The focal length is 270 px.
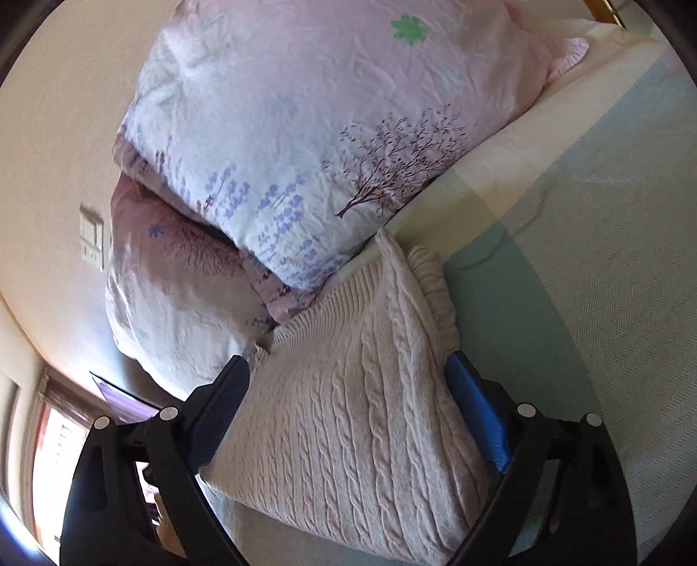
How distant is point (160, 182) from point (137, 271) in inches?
5.18

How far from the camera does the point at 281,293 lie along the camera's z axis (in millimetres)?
356

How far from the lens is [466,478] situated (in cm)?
7.1

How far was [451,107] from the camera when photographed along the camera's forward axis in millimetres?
144

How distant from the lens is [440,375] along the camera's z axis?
11.0 cm

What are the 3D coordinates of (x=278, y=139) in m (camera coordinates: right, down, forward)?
(-0.053, -0.109, 0.177)

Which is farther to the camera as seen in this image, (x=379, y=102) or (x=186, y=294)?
(x=186, y=294)

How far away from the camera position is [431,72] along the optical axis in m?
0.13

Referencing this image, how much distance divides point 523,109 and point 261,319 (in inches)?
15.34

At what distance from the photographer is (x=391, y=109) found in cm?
15.0

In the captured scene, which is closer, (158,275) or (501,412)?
(501,412)

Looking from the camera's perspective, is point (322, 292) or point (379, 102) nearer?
point (379, 102)

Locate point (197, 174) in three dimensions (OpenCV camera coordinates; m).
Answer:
(-0.151, -0.111, 0.221)

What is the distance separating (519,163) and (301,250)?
0.21 metres

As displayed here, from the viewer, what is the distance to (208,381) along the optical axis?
45.5 centimetres

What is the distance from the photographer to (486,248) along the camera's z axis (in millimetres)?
152

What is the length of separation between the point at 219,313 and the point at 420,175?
305 mm
